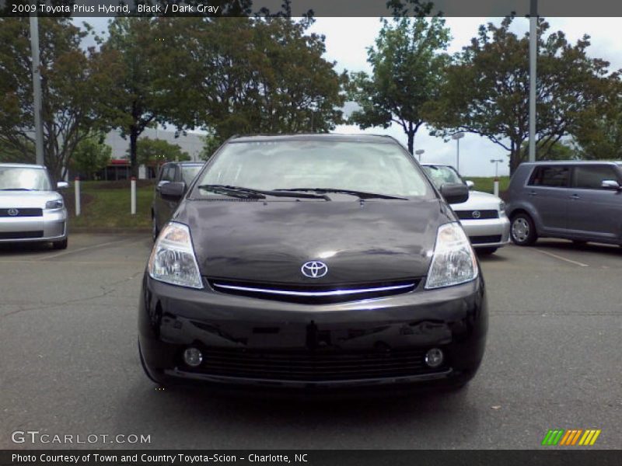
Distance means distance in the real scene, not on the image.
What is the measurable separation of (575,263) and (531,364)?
6.02 metres

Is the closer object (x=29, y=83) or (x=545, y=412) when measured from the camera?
(x=545, y=412)

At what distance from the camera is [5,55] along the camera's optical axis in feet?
54.3

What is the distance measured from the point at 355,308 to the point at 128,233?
13.0 m

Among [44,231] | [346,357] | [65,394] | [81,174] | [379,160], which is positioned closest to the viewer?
[346,357]

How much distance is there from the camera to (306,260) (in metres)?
3.06

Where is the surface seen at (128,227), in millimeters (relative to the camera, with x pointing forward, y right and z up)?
(15250, -4686, 130)

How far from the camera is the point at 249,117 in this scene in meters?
16.6

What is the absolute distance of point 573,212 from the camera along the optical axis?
428 inches

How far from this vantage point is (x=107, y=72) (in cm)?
1661

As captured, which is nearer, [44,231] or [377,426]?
[377,426]

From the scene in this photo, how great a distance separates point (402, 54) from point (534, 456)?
2597cm

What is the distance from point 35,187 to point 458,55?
46.3ft

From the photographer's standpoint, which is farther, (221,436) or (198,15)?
(198,15)

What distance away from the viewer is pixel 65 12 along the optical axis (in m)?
17.6

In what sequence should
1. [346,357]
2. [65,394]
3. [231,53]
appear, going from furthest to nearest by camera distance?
[231,53] → [65,394] → [346,357]

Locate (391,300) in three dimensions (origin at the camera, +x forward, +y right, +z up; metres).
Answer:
(2.95, 0.40, -0.33)

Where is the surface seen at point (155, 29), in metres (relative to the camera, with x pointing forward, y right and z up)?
(16.39, -4.31, 5.62)

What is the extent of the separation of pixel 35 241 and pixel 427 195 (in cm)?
883

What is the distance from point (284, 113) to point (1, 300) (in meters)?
11.6

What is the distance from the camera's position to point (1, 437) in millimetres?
3031

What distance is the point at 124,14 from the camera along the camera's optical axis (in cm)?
1928

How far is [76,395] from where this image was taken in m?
3.60
